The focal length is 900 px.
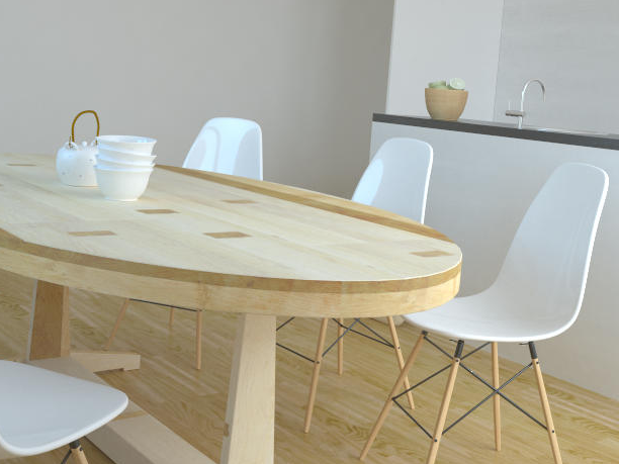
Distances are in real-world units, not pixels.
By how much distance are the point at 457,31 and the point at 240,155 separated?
2.60 metres

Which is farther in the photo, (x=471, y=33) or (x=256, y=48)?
(x=256, y=48)

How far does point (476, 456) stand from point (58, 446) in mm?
1562

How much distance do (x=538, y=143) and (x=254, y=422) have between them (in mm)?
1956

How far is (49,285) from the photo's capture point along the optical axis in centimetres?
300

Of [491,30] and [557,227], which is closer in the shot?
[557,227]

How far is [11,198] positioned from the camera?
2219 millimetres

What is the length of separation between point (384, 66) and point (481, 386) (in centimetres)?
431

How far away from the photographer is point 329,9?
266 inches

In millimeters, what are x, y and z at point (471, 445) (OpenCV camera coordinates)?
(499, 653, 2763)

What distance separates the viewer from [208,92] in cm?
630

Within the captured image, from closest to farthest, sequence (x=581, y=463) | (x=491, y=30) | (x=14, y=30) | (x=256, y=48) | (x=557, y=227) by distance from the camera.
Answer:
(x=557, y=227)
(x=581, y=463)
(x=14, y=30)
(x=491, y=30)
(x=256, y=48)

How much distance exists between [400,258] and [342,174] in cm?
536

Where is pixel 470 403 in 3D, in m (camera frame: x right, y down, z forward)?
(0.56, 0.60, 3.13)

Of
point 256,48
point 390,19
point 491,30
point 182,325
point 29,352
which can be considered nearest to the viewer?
point 29,352

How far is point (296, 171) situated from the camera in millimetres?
6855

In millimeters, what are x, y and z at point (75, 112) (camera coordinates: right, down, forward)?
(-1490, -765, 5782)

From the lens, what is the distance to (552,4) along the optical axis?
5.61 meters

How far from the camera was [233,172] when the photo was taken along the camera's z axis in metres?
3.70

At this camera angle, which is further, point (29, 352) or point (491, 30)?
point (491, 30)

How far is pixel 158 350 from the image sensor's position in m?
3.53

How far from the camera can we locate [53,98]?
568 centimetres

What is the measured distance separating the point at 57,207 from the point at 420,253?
87cm
